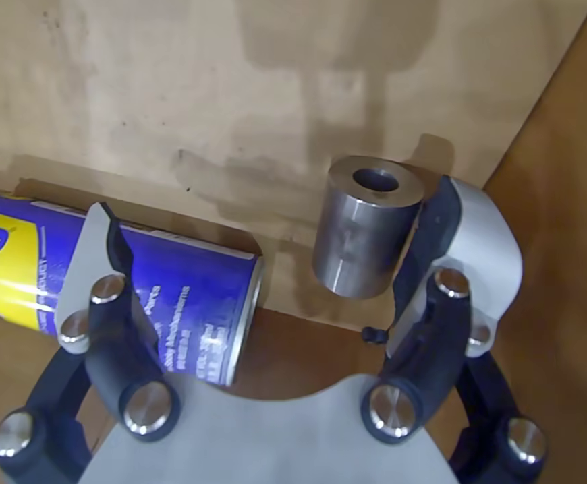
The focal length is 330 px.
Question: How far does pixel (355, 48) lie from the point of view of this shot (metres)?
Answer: About 0.112 m

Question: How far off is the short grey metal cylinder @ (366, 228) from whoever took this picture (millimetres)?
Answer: About 109 mm

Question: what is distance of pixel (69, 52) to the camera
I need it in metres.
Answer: About 0.126 m

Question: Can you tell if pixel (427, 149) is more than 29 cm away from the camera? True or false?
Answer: False

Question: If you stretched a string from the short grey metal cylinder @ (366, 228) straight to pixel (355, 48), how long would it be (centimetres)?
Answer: About 6.8 cm

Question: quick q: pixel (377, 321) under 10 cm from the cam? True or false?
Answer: False

